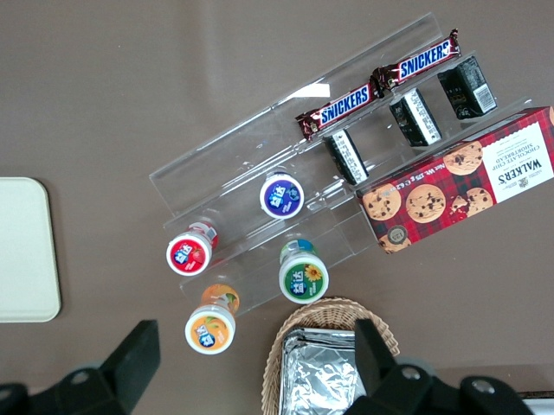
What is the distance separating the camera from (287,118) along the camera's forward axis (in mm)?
560

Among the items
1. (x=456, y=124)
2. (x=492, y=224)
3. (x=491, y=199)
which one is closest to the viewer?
(x=491, y=199)

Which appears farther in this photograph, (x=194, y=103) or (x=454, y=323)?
(x=454, y=323)

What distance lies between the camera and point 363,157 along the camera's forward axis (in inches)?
22.71

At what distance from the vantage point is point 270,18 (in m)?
0.540

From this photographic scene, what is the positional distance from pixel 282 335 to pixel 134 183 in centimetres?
36.0

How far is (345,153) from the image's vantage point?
416mm

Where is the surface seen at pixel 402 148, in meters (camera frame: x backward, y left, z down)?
(-0.567, -0.199, -0.094)

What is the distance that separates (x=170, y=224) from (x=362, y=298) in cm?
35.7

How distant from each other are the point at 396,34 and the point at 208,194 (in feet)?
1.295

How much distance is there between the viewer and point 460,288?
618mm

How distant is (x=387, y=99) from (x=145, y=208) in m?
0.418

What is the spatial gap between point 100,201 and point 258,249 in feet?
0.911

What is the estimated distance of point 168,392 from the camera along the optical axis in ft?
2.106

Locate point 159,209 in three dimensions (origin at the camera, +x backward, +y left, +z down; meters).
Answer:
(-0.584, 0.208, 0.008)

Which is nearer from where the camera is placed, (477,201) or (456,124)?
(477,201)

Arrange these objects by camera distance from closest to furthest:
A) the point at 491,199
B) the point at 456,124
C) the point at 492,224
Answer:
the point at 491,199 → the point at 456,124 → the point at 492,224

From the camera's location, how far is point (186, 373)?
63.5cm

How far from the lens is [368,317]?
59.0cm

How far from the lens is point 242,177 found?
572mm

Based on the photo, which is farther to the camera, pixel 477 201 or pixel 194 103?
pixel 194 103

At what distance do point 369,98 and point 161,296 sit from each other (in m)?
0.477

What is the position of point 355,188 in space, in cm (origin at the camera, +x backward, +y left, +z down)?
(-42.6, -9.0, -2.1)
